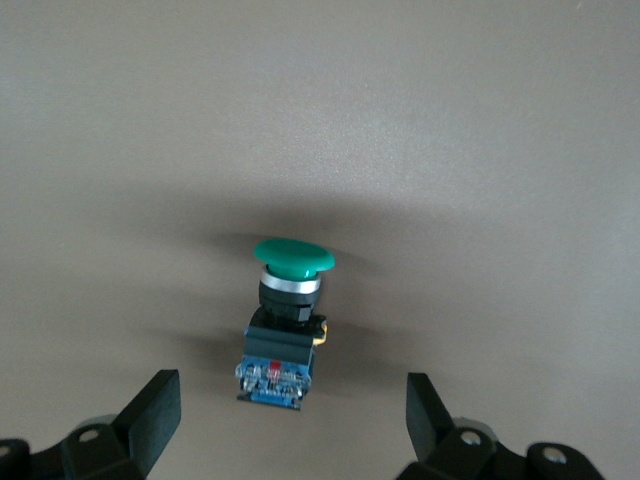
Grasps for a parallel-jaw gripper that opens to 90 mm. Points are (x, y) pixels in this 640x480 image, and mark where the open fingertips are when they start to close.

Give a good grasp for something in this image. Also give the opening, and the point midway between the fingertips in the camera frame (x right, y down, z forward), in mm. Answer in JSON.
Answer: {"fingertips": [[235, 305], [348, 327]], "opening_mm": 61, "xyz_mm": [-16, 39, 204]}

